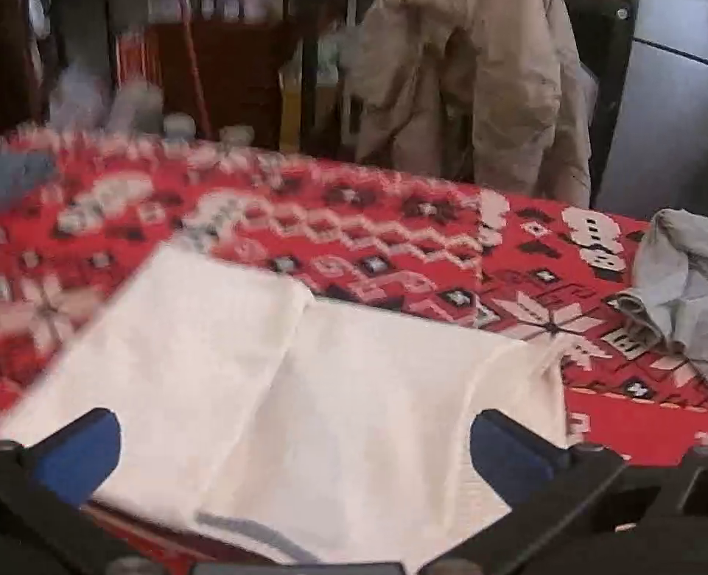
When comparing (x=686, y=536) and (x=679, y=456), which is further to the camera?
(x=679, y=456)

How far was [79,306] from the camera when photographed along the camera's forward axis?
1.226ft

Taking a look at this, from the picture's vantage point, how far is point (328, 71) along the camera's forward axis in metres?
1.716

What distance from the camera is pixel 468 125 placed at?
1219mm

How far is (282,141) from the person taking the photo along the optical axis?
6.163ft

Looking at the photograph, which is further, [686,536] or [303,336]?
[303,336]

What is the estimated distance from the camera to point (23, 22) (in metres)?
1.660

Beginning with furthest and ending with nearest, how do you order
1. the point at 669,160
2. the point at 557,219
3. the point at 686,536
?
1. the point at 669,160
2. the point at 557,219
3. the point at 686,536

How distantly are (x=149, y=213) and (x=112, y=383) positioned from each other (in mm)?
248

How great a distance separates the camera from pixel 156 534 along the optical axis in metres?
0.231

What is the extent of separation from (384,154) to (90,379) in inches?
44.42

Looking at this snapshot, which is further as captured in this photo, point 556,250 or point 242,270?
point 556,250

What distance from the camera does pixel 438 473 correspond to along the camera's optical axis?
0.266 m

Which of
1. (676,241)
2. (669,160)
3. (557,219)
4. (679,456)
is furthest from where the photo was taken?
(669,160)

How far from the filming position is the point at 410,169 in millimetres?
1294

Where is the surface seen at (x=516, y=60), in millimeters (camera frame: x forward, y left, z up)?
(966, -325, 436)

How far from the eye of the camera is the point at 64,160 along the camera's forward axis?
588mm

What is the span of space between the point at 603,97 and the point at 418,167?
2.155 ft

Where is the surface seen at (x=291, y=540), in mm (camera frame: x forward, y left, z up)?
(226, 26, -113)

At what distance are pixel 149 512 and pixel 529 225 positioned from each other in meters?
0.446

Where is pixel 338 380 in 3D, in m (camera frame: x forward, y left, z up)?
(0.315, 0.009, -0.054)

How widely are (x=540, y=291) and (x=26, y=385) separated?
15.48 inches

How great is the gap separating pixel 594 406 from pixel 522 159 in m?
0.880
